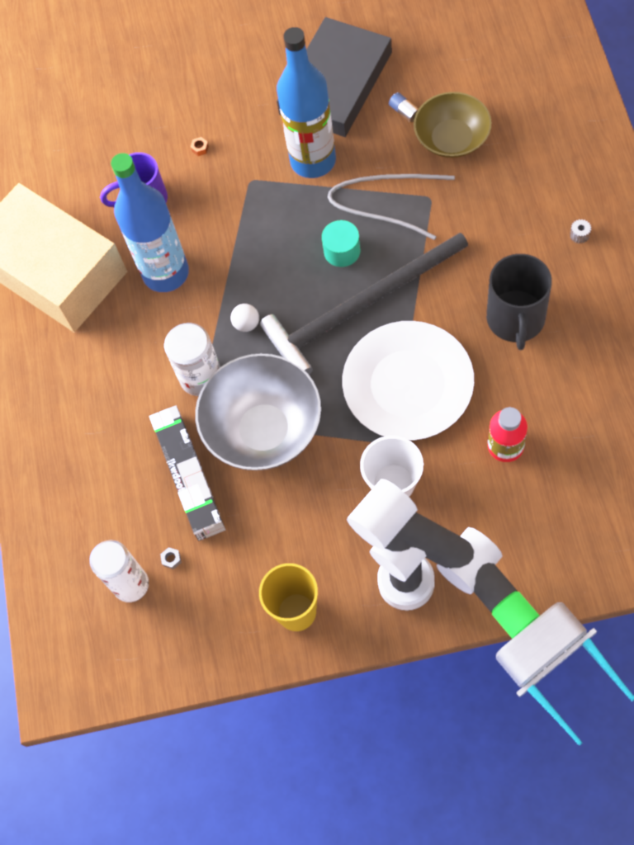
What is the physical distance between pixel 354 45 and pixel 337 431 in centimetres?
68.6

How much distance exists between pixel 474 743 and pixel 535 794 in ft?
0.45

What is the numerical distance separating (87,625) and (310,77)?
86.4cm

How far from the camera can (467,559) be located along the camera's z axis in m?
1.60

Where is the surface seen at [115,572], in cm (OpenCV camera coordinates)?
(-26.8, 20.0, 164.2)

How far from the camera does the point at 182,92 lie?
2.11 m

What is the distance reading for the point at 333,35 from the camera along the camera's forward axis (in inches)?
81.81

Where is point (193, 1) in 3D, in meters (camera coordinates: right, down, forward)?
(-0.219, -0.747, 2.183)

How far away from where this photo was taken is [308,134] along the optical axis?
1.91 metres

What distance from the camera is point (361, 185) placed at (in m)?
2.00

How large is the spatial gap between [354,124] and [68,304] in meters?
0.57

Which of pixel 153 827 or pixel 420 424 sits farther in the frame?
pixel 153 827

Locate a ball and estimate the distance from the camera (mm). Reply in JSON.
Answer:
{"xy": [244, 318], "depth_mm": 1880}

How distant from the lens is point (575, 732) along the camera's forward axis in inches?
88.03

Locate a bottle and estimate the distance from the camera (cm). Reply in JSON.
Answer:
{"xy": [305, 110], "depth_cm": 185.4}

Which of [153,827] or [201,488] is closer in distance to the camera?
[201,488]

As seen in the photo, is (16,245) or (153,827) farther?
(153,827)

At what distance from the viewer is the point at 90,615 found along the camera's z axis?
1.76 m

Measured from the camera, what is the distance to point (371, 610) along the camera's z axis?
5.668 feet
